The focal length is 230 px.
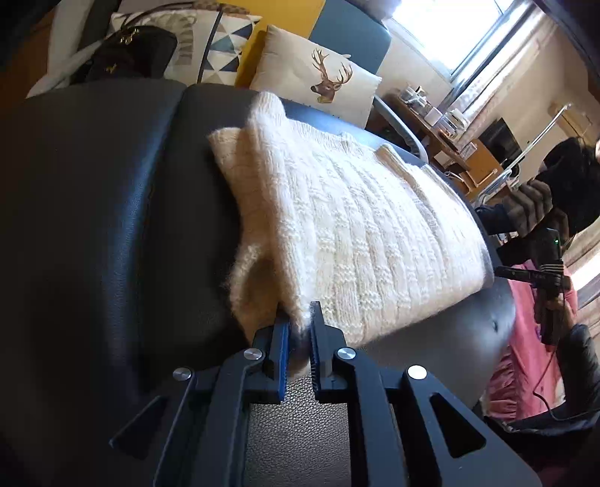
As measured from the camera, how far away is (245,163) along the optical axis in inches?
6.27

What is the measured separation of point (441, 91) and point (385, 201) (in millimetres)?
1592

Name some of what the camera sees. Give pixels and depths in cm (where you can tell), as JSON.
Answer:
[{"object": "deer pillow", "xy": [319, 82], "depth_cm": 59.4}, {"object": "black cushion", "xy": [94, 225]}, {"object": "white sweater", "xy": [349, 232], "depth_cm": 15.7}, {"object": "black bag", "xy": [135, 56]}]

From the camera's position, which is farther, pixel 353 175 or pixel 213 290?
pixel 353 175

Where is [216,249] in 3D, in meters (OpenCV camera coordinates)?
(-0.053, -0.001, 0.147)

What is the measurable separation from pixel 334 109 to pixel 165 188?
0.736 meters

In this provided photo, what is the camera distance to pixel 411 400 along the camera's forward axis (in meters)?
0.054

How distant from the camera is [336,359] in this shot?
0.075 m

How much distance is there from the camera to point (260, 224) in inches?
5.38

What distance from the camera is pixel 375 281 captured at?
0.150 metres

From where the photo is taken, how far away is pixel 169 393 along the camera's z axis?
54 millimetres

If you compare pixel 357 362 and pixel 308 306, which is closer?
pixel 357 362

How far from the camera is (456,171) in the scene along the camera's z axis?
1138 mm

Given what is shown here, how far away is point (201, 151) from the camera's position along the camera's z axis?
0.187 metres

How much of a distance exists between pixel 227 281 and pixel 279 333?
0.062 m

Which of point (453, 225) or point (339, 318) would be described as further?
point (453, 225)

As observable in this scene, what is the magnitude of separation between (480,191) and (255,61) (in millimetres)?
1810

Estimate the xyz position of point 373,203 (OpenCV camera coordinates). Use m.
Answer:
(0.065, -0.040, 0.186)
